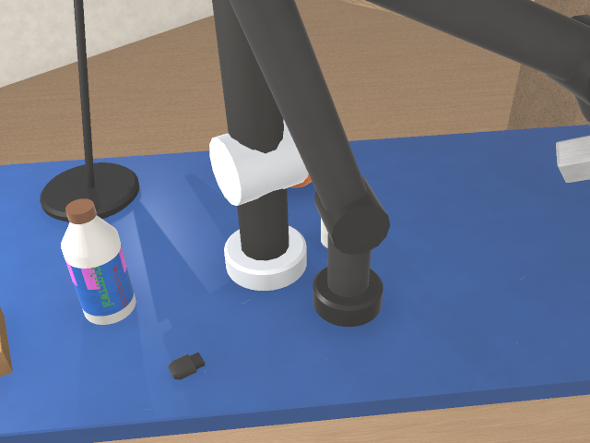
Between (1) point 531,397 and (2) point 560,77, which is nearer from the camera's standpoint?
(2) point 560,77

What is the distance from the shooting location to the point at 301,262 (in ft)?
2.472

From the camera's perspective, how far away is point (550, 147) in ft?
3.321

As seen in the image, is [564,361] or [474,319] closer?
[564,361]

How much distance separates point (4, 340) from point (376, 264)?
0.462 metres

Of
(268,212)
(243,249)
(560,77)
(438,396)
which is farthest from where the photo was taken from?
(243,249)

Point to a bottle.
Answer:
(97, 265)

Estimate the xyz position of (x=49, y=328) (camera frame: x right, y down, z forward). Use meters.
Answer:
(-0.296, 0.129, 0.709)

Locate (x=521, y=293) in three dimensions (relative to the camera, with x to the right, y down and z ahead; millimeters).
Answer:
(283, 91, 734)

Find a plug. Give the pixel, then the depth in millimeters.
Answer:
(185, 365), 644 millimeters

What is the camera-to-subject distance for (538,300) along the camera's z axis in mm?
724

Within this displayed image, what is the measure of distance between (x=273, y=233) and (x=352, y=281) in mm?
118

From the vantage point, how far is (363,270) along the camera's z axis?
67.0 centimetres

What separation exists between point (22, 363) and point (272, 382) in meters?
0.287

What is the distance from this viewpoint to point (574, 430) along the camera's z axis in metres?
1.524

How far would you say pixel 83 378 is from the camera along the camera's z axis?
2.125ft

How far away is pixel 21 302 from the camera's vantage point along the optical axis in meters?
0.745

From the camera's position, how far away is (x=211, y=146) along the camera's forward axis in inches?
26.87

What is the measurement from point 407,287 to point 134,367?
1.131 ft
